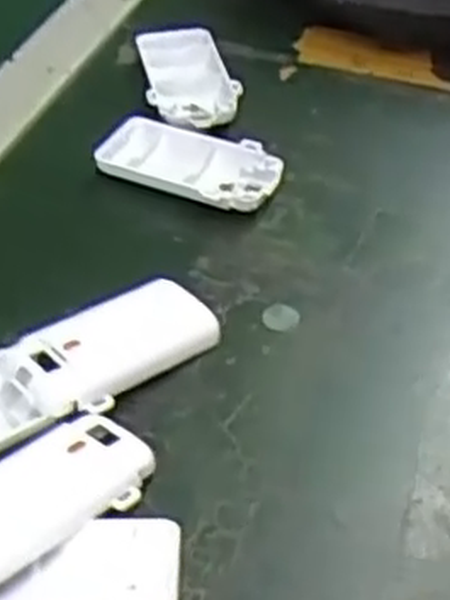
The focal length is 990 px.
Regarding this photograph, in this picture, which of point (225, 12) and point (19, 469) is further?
point (225, 12)

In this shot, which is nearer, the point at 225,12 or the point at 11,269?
the point at 11,269

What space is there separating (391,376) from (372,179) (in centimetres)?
15.3

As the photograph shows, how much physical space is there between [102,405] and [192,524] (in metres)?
0.066

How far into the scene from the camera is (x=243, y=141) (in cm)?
54.5

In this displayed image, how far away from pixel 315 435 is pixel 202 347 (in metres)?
0.068

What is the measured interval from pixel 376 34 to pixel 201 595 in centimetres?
41.6

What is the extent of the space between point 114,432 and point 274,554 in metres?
0.081

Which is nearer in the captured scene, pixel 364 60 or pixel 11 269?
pixel 11 269

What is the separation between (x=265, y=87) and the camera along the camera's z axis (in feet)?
2.020

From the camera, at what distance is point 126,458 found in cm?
38.8

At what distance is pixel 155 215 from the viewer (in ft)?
1.732

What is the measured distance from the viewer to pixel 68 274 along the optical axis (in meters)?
0.490

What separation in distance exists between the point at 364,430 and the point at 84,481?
0.120 metres

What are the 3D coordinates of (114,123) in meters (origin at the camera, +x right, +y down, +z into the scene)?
(-0.062, -0.099, 0.569)

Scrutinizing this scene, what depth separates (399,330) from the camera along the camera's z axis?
460mm

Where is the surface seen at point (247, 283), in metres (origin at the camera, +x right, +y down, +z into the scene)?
(0.011, -0.008, 0.484)

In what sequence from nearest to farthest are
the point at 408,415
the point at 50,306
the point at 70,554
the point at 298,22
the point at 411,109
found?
the point at 70,554 < the point at 408,415 < the point at 50,306 < the point at 411,109 < the point at 298,22

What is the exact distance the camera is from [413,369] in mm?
443

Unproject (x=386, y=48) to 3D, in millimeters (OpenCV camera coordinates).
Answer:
(105, -162, 649)

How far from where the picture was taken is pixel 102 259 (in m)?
0.498

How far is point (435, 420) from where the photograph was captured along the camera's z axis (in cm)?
42.1

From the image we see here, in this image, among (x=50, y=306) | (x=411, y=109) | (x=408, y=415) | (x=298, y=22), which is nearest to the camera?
(x=408, y=415)
